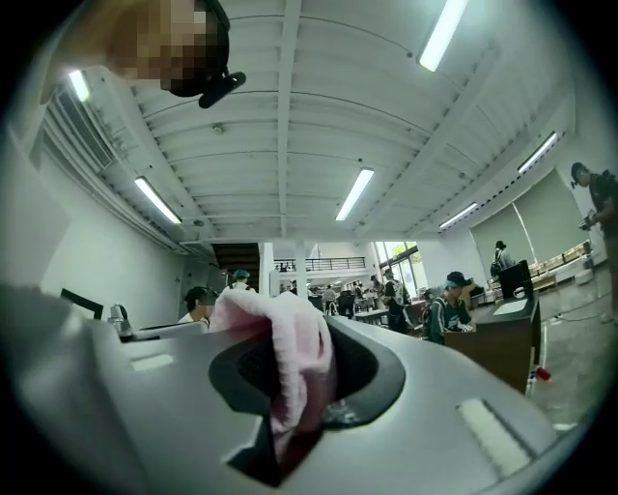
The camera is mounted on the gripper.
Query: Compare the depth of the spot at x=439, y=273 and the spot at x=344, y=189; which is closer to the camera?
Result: The spot at x=344, y=189
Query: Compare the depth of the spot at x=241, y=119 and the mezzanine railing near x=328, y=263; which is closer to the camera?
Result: The spot at x=241, y=119
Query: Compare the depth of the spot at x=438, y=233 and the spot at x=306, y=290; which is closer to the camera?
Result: The spot at x=306, y=290
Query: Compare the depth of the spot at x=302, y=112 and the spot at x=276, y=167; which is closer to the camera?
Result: The spot at x=302, y=112
